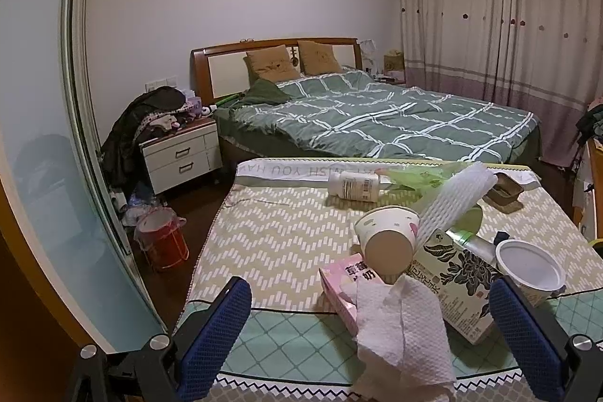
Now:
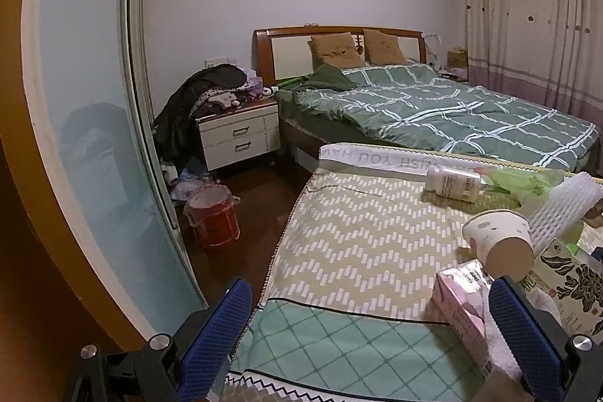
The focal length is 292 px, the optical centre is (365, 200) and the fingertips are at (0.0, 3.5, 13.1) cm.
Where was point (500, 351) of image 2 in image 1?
[368, 333]
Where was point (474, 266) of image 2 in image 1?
[355, 260]
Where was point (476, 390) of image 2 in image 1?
[361, 372]
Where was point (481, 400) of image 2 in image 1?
[365, 381]
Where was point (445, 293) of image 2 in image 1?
[327, 286]
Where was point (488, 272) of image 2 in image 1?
[367, 264]
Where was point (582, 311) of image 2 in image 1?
[467, 295]
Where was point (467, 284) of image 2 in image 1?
[346, 276]
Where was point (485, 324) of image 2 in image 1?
[358, 310]
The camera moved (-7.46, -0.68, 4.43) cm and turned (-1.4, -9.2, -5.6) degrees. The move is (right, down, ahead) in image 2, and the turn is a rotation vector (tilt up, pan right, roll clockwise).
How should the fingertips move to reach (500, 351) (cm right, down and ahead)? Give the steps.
Same point in image 1: (368, 333)
Lens distortion: too large to triangulate
Depth by eye ≈ 18.3 cm
Right of the camera ≈ 10.3 cm
Down from the camera ≈ 11.5 cm
Offset = (right, down, depth) − fingertips = (10.3, 11.5, 18.3) − (0.0, 3.5, 13.1) = (10.3, 8.0, 5.2) cm
Between the fingers? no
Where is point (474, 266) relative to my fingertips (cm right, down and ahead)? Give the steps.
Same point in image 1: (355, 260)
Lens distortion: too large to triangulate
Depth by eye ≈ 27.0 cm
Right of the camera ≈ 10.9 cm
Down from the camera ≈ 6.5 cm
Offset = (right, down, depth) − fingertips = (10.9, 6.5, 27.0) − (0.0, 3.5, 13.1) = (10.9, 3.0, 13.9) cm
Between the fingers? no
